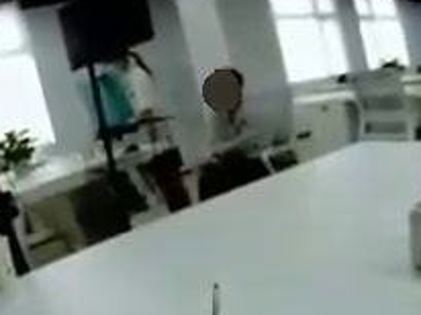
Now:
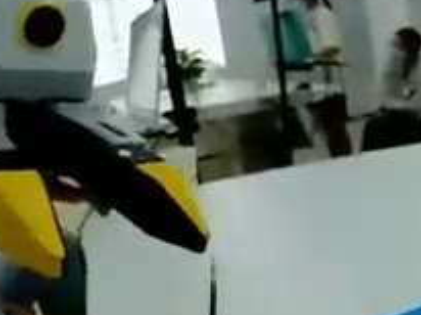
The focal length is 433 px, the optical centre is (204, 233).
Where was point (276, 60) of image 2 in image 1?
[100, 127]
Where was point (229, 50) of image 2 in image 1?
[57, 124]
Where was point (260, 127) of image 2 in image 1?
[93, 199]
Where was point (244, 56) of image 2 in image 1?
[70, 128]
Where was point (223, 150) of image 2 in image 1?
[61, 230]
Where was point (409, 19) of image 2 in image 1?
[231, 61]
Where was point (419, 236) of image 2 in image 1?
[264, 283]
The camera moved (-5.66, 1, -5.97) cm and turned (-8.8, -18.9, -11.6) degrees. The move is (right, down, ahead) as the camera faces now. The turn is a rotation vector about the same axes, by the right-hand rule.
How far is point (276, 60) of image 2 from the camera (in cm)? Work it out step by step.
In image 1: (100, 127)
Lens distortion: too large to triangulate
Depth ≈ 184.1 cm
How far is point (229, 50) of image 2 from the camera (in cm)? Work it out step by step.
In image 1: (57, 124)
Lens distortion: too large to triangulate
Depth ≈ 425.8 cm
